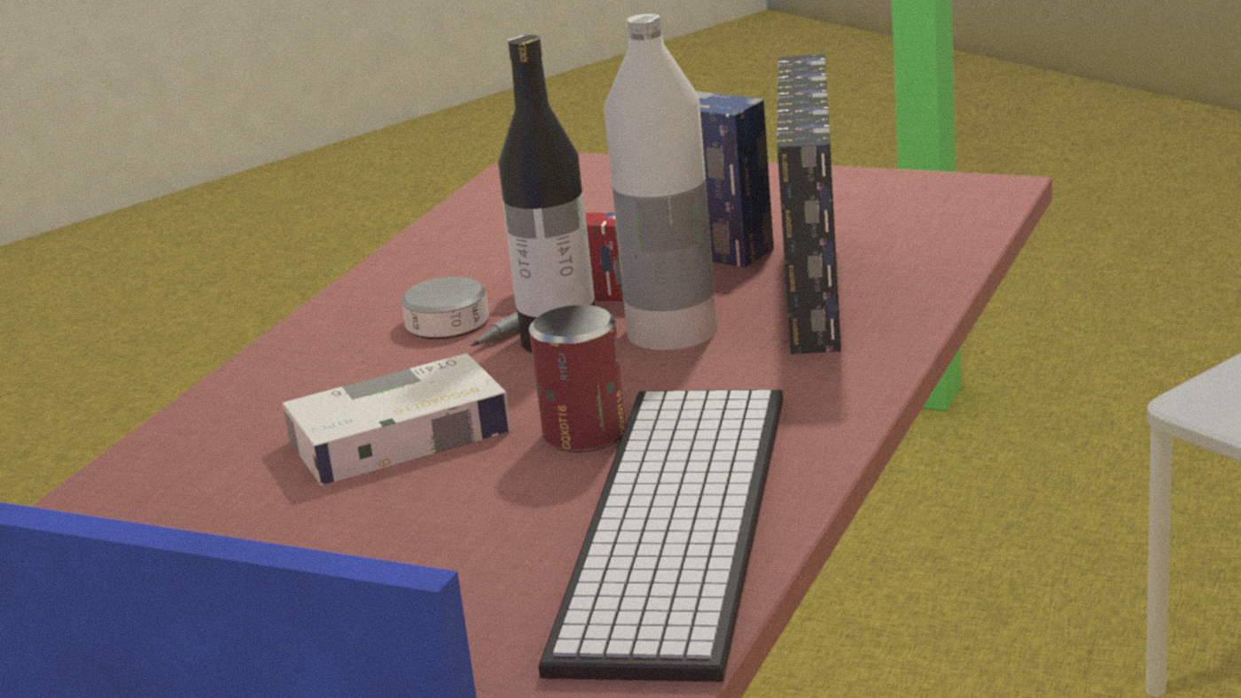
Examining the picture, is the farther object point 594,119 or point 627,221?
point 594,119

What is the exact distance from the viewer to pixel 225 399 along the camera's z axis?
1.851 m

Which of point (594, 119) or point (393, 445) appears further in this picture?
point (594, 119)

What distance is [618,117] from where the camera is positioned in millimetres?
1777

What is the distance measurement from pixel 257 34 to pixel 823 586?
9.286 feet

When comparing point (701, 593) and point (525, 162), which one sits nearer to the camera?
point (701, 593)

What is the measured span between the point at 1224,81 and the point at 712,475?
390.3cm

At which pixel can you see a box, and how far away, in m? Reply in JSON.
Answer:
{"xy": [807, 205], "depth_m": 1.760}

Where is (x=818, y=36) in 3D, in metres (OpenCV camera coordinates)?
(0.619, -0.976, 6.108)

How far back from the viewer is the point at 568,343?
1.636 meters

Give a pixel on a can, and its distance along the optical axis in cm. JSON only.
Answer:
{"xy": [578, 377], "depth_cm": 164.9}

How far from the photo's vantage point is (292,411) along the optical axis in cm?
172.0

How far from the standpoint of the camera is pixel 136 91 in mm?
5172

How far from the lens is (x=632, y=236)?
182.3 centimetres

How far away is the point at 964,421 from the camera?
11.988 feet

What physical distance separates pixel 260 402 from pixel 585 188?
597 mm

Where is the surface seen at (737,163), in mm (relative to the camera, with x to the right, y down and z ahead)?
(118, -188, 1980)

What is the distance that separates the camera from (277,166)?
5.441 metres

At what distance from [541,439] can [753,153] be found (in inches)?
17.77
